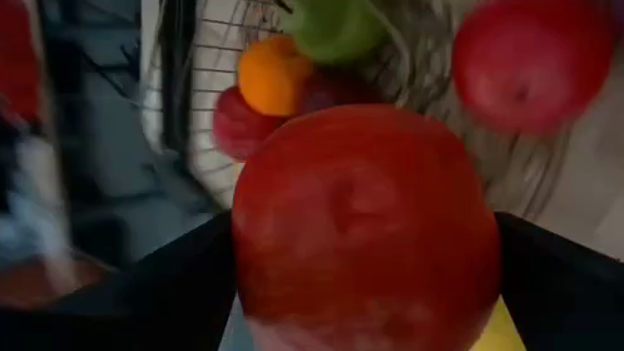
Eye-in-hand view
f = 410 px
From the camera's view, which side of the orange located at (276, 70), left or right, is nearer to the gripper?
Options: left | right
right
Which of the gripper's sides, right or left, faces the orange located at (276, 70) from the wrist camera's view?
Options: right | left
left
